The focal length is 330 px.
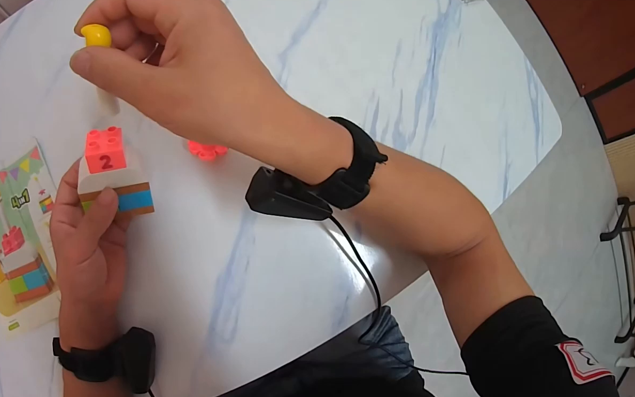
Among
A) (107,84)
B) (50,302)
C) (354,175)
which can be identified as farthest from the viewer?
(50,302)

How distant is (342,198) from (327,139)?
1.81 inches

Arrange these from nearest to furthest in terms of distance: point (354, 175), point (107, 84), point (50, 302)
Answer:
1. point (107, 84)
2. point (354, 175)
3. point (50, 302)

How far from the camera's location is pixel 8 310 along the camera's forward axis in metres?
0.247

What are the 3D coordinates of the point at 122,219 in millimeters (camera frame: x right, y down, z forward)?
(-191, 25, 285)

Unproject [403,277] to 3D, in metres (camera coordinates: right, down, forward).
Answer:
(0.099, 0.090, 0.358)

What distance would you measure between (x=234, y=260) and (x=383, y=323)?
275 millimetres

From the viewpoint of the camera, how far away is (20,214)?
0.262 m

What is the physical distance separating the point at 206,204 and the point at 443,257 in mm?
234

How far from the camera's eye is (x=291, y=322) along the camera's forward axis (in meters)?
0.326

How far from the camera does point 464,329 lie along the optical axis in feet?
0.780

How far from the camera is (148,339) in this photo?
265mm

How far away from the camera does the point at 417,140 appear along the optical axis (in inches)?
14.94

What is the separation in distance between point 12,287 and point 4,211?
9.3cm

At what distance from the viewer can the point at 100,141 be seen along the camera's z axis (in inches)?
8.25

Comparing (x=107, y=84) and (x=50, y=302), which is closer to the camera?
(x=107, y=84)

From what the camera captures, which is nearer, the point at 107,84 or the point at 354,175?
the point at 107,84

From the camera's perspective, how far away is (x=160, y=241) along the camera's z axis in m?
0.305

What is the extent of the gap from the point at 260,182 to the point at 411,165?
11.6 cm

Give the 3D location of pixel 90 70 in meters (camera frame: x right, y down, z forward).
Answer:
(-0.118, -0.066, 0.133)

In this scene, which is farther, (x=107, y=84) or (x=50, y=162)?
(x=50, y=162)

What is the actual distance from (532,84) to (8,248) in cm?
78.7

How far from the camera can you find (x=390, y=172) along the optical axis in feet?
0.765
